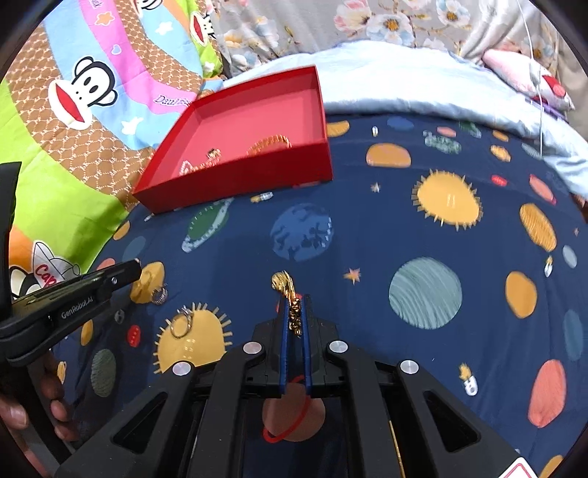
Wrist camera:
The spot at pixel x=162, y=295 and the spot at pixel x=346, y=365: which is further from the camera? The spot at pixel x=162, y=295
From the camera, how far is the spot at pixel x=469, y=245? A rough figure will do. About 13 cm
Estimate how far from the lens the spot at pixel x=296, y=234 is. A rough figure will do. About 18 cm
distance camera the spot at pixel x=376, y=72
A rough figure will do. About 40 cm
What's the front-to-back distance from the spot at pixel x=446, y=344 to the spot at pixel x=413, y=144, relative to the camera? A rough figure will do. About 13 cm
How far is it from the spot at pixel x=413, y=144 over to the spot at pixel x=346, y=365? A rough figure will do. About 26 cm
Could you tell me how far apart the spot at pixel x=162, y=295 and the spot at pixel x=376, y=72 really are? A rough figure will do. About 60 cm
